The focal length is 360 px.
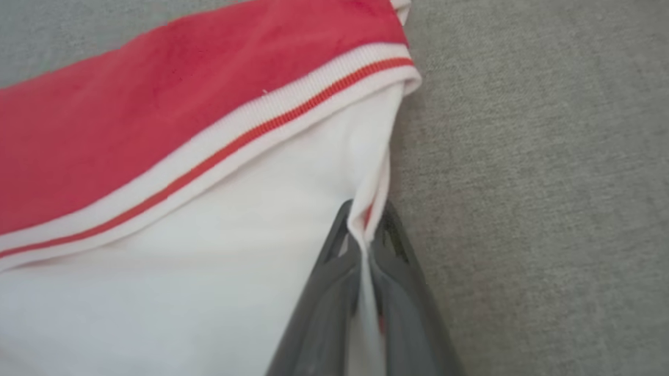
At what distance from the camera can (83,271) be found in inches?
4.80

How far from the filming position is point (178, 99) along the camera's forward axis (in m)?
0.132

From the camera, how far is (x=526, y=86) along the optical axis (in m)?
0.112

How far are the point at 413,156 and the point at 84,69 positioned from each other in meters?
0.140

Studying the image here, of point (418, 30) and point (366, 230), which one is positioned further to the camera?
point (418, 30)

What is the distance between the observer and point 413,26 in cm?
13.0

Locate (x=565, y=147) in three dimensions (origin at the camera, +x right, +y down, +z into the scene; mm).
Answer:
(71, -12, 103)

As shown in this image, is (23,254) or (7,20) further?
(7,20)

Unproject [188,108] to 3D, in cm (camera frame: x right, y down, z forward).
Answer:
(-4.9, -2.7, 12.7)

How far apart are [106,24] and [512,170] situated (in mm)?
185

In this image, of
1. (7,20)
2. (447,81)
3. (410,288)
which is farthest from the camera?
(7,20)

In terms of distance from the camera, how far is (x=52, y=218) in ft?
0.428

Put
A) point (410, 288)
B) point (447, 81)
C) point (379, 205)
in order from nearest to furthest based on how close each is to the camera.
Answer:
1. point (410, 288)
2. point (379, 205)
3. point (447, 81)

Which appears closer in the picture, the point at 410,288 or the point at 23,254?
the point at 410,288

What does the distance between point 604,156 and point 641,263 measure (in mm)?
32

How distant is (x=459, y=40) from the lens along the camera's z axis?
4.88 inches

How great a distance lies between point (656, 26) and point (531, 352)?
11.9 cm

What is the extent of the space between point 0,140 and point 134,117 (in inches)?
2.47

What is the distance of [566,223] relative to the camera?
0.315 ft

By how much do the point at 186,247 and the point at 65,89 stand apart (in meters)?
0.092

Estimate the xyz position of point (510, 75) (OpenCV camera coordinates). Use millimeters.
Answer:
(60, -38, 115)

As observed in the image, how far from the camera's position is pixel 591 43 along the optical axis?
0.368ft

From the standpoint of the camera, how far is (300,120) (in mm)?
109
